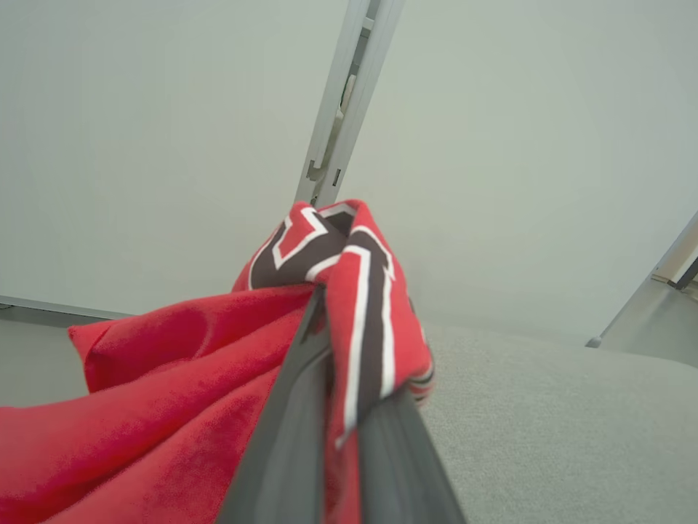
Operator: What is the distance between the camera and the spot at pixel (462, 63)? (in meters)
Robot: 0.660m
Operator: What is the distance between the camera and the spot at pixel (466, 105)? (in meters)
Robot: 0.700m
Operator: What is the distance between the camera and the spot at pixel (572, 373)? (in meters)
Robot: 0.570m
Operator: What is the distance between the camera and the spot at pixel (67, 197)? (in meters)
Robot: 0.609m
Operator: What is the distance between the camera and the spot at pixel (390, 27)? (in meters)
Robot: 0.607m
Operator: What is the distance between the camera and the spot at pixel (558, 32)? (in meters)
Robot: 0.668m
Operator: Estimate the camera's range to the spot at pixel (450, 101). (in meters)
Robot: 0.690m
